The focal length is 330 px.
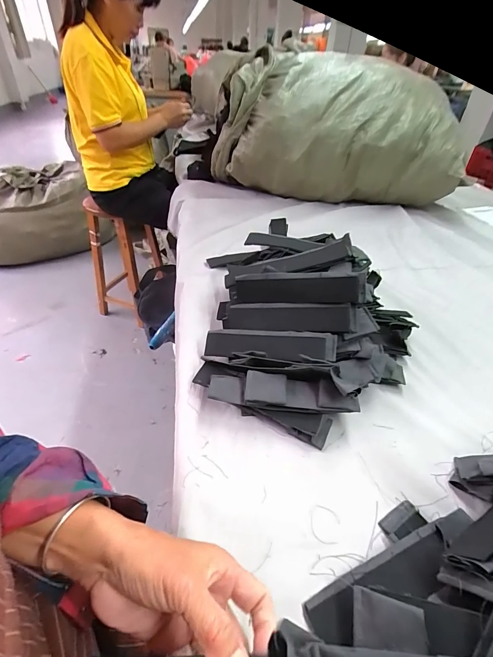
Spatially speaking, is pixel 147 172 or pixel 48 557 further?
pixel 147 172

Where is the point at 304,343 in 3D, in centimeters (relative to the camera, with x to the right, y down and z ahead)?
(8.4, 2.3, 48.4)

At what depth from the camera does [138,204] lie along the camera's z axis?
135.6 cm

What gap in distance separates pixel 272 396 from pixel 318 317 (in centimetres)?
14.6

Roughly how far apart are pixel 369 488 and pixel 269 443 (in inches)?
4.97

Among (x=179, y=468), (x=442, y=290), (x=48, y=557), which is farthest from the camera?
(x=442, y=290)

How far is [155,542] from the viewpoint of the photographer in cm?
22.2

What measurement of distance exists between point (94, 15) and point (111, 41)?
0.123 m

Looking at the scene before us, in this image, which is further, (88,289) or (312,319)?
(88,289)

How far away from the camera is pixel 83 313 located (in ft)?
5.890

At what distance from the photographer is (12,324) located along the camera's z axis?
69.04 inches

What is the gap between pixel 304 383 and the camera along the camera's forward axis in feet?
1.509

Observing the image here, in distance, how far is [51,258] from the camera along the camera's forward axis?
2134 mm

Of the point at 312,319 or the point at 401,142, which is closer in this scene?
the point at 312,319

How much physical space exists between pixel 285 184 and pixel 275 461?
914 millimetres

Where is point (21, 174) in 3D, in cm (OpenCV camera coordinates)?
(-142.0, -96.7, 207.9)

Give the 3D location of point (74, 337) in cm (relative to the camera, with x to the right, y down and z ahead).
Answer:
(-87.3, 4.4, 167.4)

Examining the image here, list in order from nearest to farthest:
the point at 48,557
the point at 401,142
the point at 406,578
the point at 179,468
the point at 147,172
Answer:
the point at 48,557 < the point at 406,578 < the point at 179,468 < the point at 401,142 < the point at 147,172

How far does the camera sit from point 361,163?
1015 millimetres

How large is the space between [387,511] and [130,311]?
161.7 cm

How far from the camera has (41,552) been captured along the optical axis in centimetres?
23.0

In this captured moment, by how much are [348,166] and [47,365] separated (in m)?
1.496

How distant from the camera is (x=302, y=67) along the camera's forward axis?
1.106 meters
